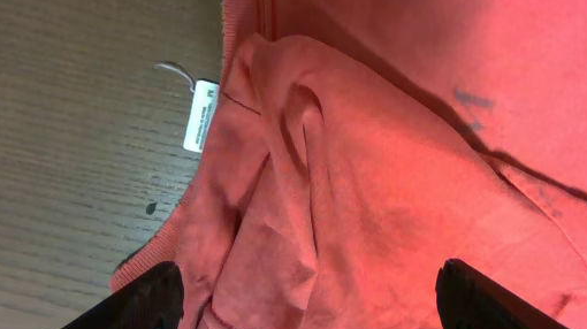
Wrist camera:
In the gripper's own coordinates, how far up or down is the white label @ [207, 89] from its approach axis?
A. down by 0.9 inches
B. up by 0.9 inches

B

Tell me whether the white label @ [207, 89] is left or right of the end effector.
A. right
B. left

B

